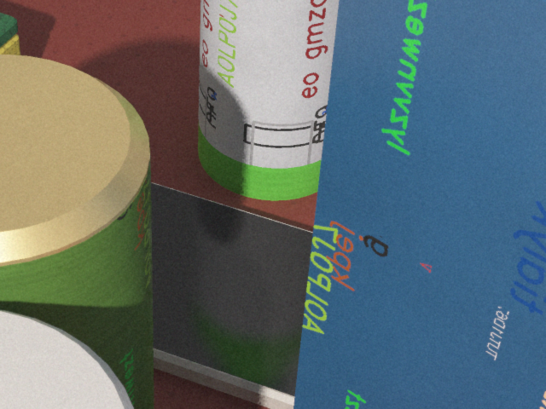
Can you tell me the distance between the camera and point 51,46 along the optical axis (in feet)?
1.573

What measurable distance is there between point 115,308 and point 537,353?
3.46 inches

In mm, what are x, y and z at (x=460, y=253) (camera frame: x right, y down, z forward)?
(38, 10, 240)

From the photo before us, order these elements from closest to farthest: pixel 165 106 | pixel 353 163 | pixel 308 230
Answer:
pixel 353 163
pixel 308 230
pixel 165 106

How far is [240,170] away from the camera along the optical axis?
1.357 feet

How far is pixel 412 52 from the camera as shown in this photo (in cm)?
22.2

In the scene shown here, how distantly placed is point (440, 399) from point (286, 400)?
0.086 meters

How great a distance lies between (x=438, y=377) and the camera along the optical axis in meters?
0.265

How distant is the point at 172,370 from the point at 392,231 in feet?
0.417

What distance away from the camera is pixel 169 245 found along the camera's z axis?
388 mm

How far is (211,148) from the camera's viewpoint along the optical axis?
41.8 cm

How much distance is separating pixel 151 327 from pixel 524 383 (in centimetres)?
8.9

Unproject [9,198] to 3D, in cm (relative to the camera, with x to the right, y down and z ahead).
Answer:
(-5.1, -0.1, 23.4)

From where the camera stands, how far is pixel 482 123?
0.219 meters

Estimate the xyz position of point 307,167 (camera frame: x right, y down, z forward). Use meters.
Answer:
(0.012, -0.013, 0.413)

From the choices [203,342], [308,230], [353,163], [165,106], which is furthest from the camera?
[165,106]

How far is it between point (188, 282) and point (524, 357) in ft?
0.507

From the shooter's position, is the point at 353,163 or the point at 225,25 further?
the point at 225,25

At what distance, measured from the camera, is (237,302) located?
1.220 feet

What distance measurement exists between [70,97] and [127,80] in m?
0.209

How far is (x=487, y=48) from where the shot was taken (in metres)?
0.210

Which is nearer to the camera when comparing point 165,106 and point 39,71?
point 39,71
